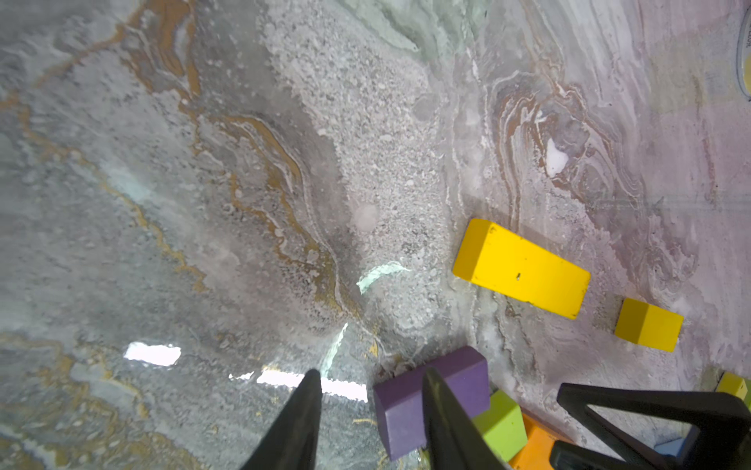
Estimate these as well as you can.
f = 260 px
Teleop check — nudging the hand 0.063 metres forward, would it still be short of the yellow block seen at (502, 261)? Return a boolean.
Answer: false
How much approach distance remains between the fingertips and the purple block seen at (462, 366)? No need to be exact. Reply in plain English.
Answer: I'd say 0.03 metres.
Is the yellow block seen at (502, 261) further left than the gripper is? Return a boolean.
Answer: false
Is the purple block seen at (462, 366) rightward of where the gripper currently is? Return a boolean.
Answer: true
